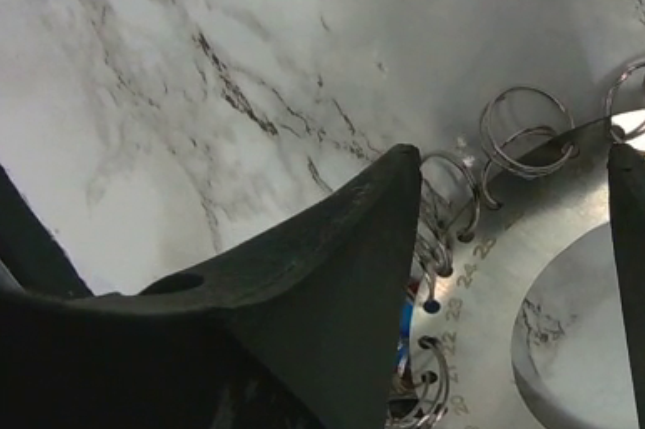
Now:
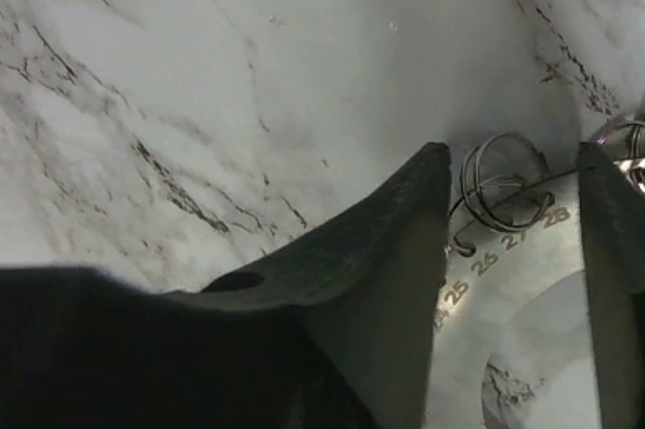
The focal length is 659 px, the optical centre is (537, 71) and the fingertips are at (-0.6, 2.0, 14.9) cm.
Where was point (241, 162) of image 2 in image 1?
[298, 61]
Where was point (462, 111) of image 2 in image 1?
[519, 22]
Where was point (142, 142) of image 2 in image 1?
[204, 34]
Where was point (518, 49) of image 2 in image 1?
out of view
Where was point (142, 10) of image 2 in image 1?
out of view
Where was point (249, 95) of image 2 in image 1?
out of view
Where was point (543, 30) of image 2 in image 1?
out of view
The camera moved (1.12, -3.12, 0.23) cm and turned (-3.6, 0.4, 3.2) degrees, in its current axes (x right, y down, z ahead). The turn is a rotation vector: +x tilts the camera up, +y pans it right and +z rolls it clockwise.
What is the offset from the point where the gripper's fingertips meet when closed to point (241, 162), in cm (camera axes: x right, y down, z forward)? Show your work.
Same point in image 1: (298, 61)
Lens distortion: small
With the camera's turn undone = (298, 61) rotated by (3.6, -0.4, -3.2) degrees = (291, 33)
Parallax in y = 33 - 162 = -129 px
Pixels from centre = 33 - 71 = -38 px
Depth = (focal length * move down - pixels from centre * move ahead) / parallax = (659 * (-3.12) - (-38) * 0.23) / (-129) = (-2056.08 - (-8.74)) / (-129) = -2047.34 / (-129) = 15.9 cm
Right of the camera = (x - centre x) * depth / focal length = (241 - 537) * 15.9 / 659 = -7.1 cm
Down from the camera = (y - centre y) * depth / focal length = (162 - 71) * 15.9 / 659 = 2.2 cm
From the fingertips = (right, down, depth) - fingertips = (-7.1, 2.2, 15.9) - (-0.6, 2.0, 14.9) = (-6.5, 0.2, 1.0) cm
If I closed now, would that point be between the fingertips? no
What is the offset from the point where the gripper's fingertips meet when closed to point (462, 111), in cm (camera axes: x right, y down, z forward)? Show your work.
Same point in image 1: (519, 22)
Lens distortion: small
With the camera's turn undone = (519, 22) rotated by (3.6, -0.4, -3.2) degrees = (510, -19)
Parallax in y = -19 - 111 = -130 px
Pixels from centre = -19 - 71 = -90 px
Depth = (focal length * move down - pixels from centre * move ahead) / parallax = (659 * (-3.12) - (-90) * 0.23) / (-130) = (-2056.08 - (-20.7)) / (-130) = -2035.38 / (-130) = 15.7 cm
Right of the camera = (x - centre x) * depth / focal length = (462 - 537) * 15.7 / 659 = -1.8 cm
Down from the camera = (y - centre y) * depth / focal length = (111 - 71) * 15.7 / 659 = 1.0 cm
From the fingertips = (right, down, depth) - fingertips = (-1.8, 1.0, 15.7) - (-0.6, 2.0, 14.9) = (-1.2, -1.0, 0.8) cm
If I closed now, would that point be between the fingertips? maybe
